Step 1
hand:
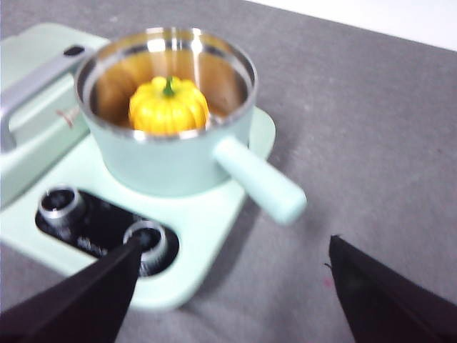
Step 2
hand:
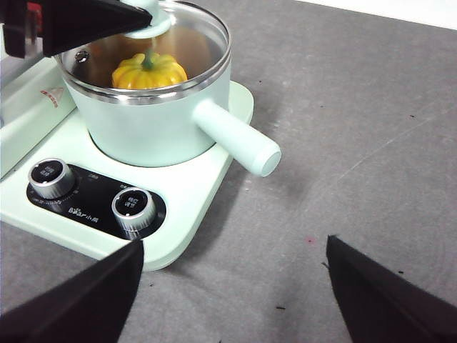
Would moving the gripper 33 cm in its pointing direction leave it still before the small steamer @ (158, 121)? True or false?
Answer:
false
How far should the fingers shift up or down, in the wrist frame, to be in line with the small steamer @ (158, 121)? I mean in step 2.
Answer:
The up/down move of the end effector in its own frame that lines it up with the small steamer @ (158, 121) is 1.1 cm up.
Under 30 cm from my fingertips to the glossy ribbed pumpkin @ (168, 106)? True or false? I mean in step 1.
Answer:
true
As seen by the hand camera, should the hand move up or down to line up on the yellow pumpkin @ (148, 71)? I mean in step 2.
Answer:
For the fingers to point right at the yellow pumpkin @ (148, 71), the wrist-cam view says move up.
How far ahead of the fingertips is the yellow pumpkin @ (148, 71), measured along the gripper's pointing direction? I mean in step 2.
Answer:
Measured along the approach axis, the fingertips are short of the yellow pumpkin @ (148, 71) by 24.4 cm.
